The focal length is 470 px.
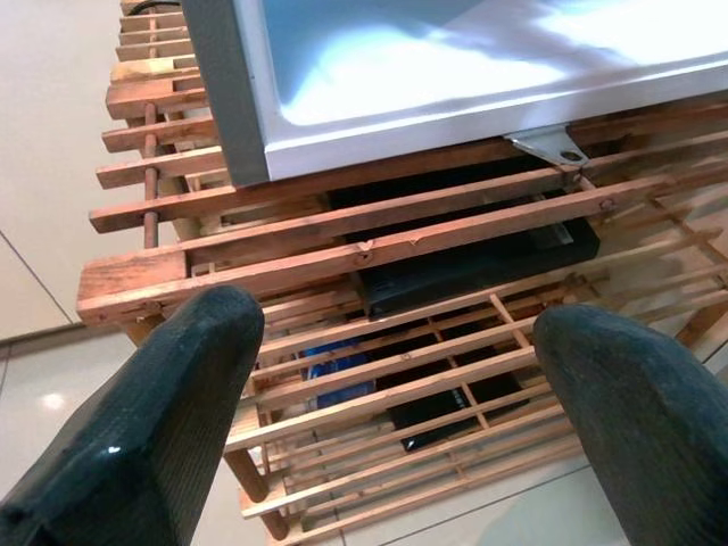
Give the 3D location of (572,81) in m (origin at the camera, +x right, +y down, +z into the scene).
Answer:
(0.131, -0.123, 0.293)

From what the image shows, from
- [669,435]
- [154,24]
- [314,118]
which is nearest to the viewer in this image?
[669,435]

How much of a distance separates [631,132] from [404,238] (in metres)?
0.187

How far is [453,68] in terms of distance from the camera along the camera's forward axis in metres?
0.293

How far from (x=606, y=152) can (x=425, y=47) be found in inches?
5.75

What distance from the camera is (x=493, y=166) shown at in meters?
0.329

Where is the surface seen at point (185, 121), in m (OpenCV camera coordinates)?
(-0.131, -0.109, 0.328)

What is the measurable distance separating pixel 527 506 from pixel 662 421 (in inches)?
30.86

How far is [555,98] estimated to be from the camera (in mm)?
292

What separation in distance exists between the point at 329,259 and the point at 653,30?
288 mm

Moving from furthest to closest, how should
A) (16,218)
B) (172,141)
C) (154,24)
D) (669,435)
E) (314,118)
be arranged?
(16,218) → (154,24) → (172,141) → (314,118) → (669,435)

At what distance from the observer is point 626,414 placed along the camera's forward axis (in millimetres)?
72

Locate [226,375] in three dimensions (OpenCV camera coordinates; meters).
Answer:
(-0.026, 0.019, 0.083)

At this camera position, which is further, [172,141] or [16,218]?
[16,218]

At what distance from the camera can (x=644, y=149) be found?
312 millimetres

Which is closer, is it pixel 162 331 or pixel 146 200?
pixel 162 331

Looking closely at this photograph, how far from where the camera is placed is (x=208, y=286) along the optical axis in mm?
236

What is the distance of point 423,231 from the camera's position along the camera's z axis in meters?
0.268

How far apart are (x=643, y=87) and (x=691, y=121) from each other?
48 millimetres

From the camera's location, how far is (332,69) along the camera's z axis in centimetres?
28.5

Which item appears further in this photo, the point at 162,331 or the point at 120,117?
the point at 120,117

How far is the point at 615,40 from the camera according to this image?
1.038 feet

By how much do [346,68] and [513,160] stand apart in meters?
0.134
